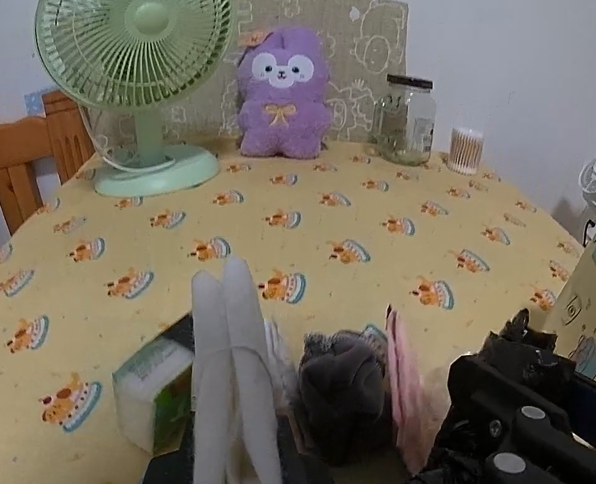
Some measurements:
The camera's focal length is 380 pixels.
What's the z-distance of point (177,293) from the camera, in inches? 10.6
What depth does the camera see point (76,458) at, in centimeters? 14.3
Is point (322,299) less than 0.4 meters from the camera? yes
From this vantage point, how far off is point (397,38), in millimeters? 605
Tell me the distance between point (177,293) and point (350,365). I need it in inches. 6.3
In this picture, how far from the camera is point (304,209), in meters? 0.405
